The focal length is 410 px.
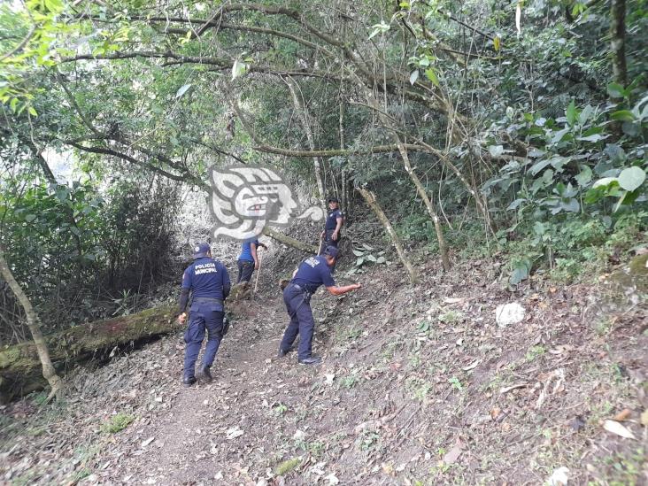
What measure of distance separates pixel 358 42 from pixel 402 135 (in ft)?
5.75

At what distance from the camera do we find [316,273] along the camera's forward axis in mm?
6309

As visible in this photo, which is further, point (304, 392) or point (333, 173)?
point (333, 173)

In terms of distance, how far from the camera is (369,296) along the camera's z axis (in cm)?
738

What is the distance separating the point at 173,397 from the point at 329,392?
2322 mm

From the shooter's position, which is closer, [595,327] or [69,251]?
[595,327]

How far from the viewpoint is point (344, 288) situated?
20.0ft

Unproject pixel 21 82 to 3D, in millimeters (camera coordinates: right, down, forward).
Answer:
(-3647, -1933, 5004)

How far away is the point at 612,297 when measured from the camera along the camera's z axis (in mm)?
3877

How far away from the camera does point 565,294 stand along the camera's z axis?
4.40m

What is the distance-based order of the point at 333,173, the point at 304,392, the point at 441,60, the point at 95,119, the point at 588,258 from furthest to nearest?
the point at 333,173, the point at 95,119, the point at 441,60, the point at 304,392, the point at 588,258

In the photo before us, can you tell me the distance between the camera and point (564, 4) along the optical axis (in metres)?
5.53

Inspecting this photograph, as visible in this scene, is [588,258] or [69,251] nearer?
[588,258]

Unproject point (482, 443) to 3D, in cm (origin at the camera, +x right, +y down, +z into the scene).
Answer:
(129, 164, 338)

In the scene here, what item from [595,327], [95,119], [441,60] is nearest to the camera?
[595,327]

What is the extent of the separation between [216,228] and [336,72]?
276 inches

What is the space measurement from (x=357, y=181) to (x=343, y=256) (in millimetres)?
1843

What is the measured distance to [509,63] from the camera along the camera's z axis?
237 inches

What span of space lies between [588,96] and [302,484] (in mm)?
6305

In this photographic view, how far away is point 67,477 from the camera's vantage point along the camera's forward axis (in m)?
4.63

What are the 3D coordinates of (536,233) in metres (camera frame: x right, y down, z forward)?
(2.58, -0.12, 5.05)

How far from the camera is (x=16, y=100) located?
15.7 feet

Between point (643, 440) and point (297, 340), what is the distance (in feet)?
16.6
